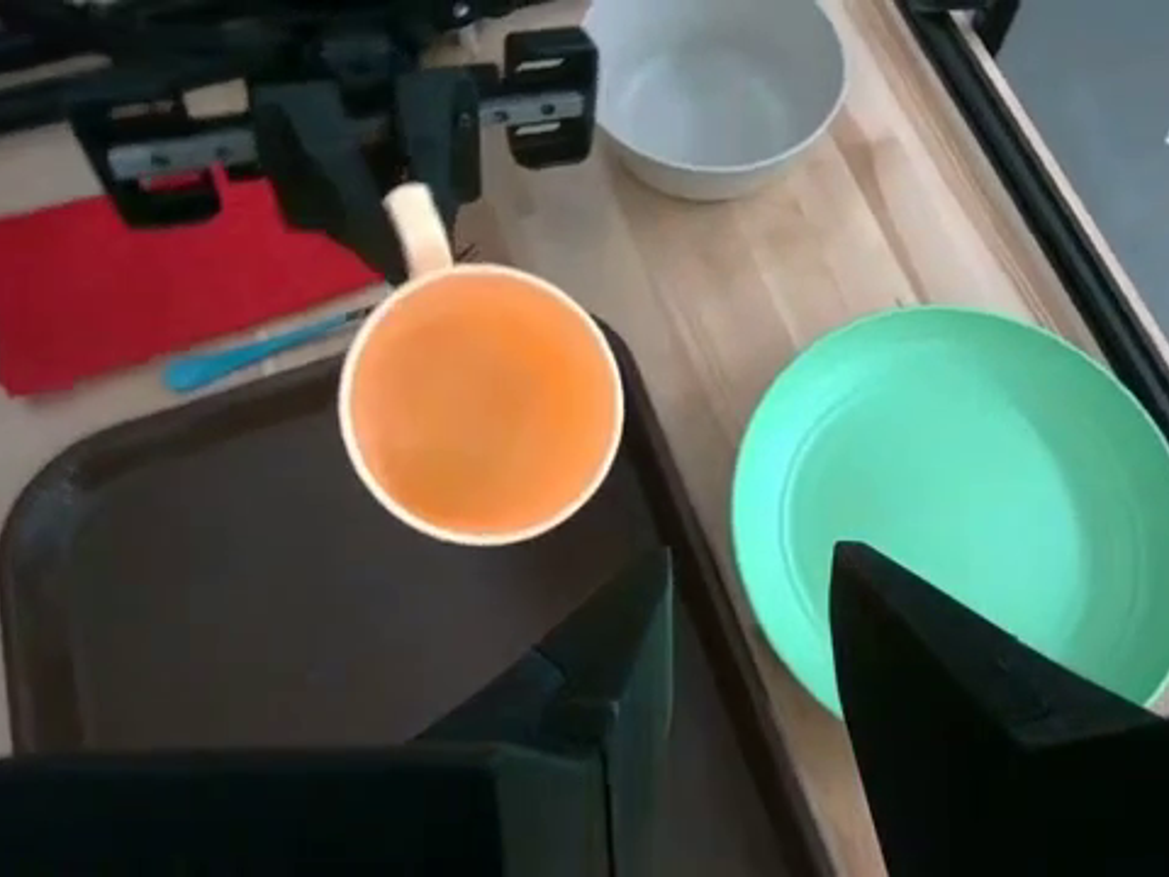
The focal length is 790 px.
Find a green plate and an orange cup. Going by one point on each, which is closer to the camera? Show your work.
Green plate: at (953, 447), depth ≈ 46.6 cm
Orange cup: at (480, 398), depth ≈ 25.5 cm
Depths: 25.5 < 46.6
Closer: orange cup
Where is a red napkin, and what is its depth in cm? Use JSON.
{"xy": [108, 293], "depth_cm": 48.0}
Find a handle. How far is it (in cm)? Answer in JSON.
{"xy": [410, 205], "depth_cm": 25.0}
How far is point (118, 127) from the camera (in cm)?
26.6
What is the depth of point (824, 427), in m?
0.460
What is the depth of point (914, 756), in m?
0.073
